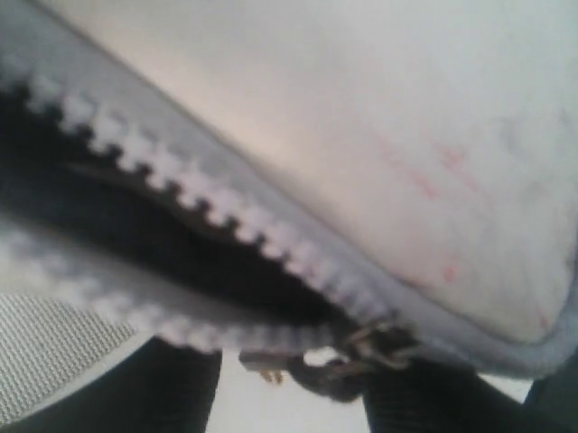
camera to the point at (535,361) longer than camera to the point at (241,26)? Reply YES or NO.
YES
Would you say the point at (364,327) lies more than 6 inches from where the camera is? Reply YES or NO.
NO
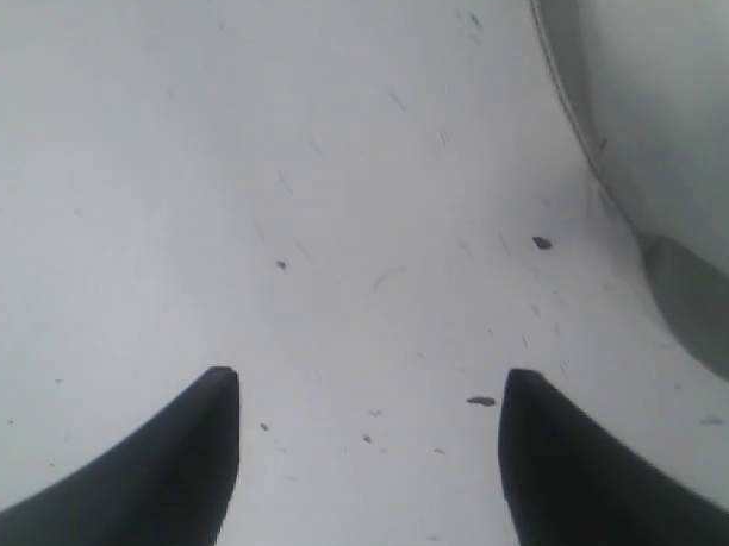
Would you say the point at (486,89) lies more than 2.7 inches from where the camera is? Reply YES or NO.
YES
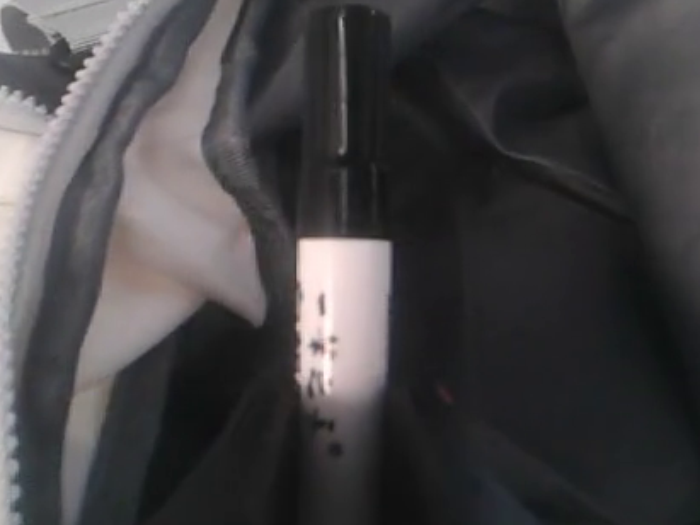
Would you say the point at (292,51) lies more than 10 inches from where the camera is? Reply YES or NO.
NO
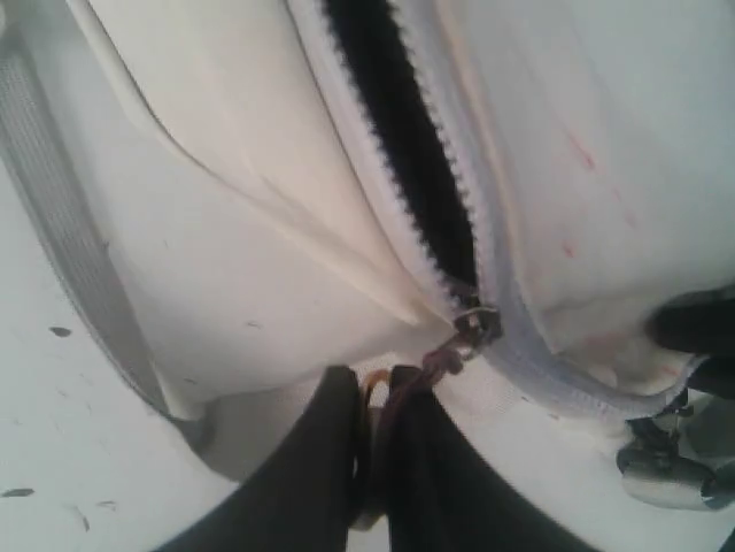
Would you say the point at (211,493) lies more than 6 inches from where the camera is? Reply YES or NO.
YES
